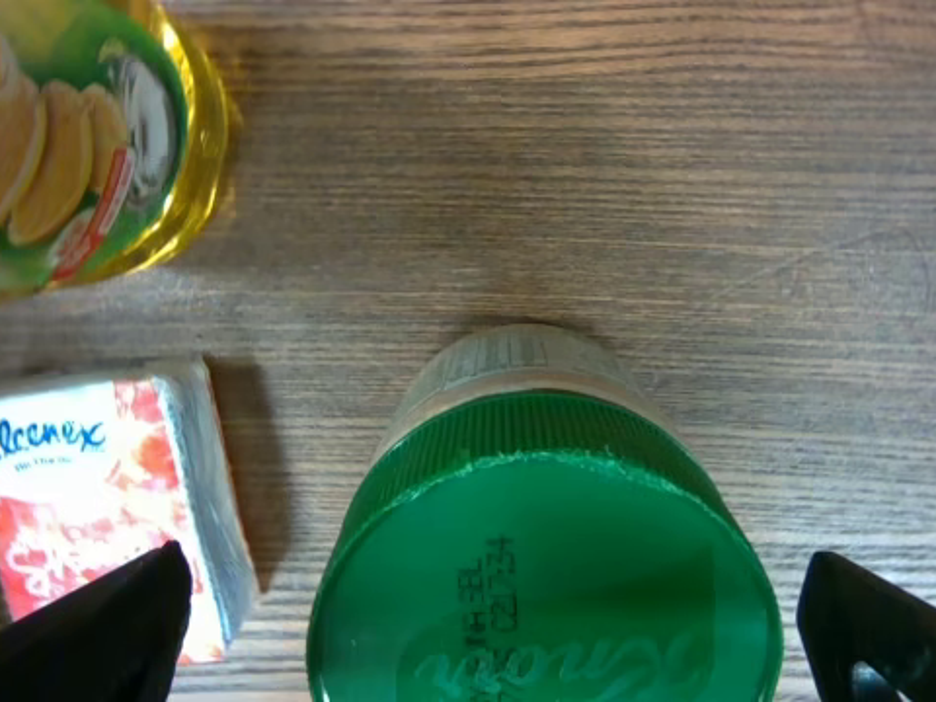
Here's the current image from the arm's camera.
gripper tip distance to the green lid @ (546, 576)	14mm.
